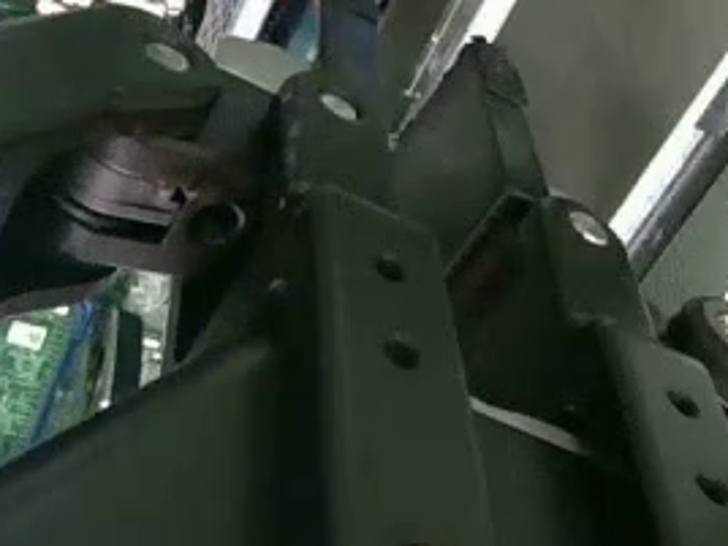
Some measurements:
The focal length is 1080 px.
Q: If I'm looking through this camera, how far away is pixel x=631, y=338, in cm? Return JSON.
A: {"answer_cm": 10.1}
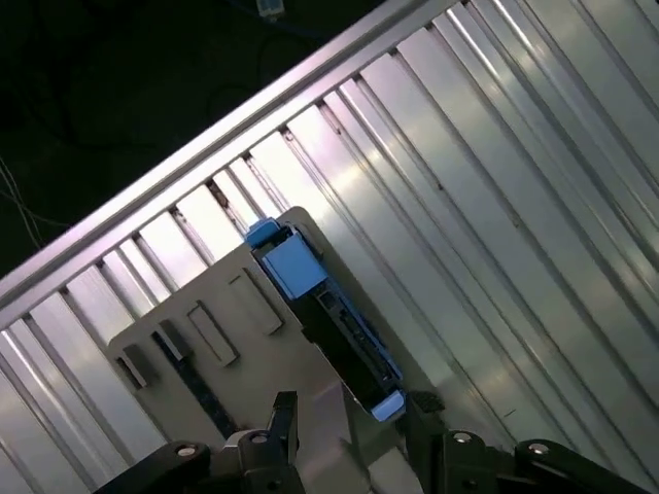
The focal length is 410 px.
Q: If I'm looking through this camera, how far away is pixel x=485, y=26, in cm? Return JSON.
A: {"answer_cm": 36.7}
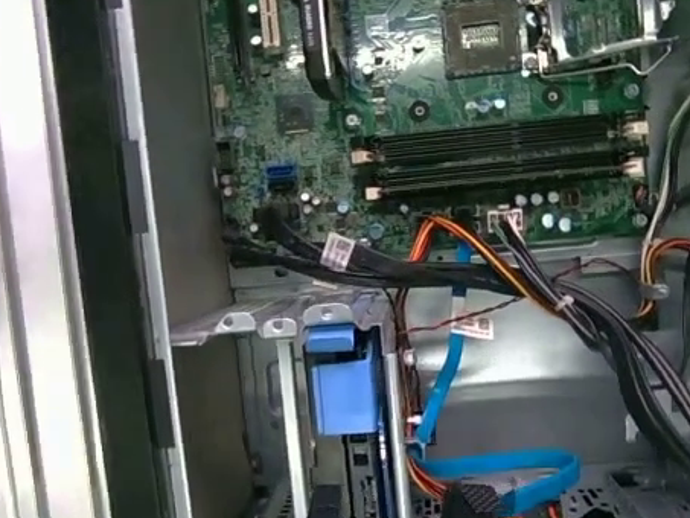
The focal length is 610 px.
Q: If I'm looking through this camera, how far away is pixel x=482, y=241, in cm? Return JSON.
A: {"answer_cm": 30.3}
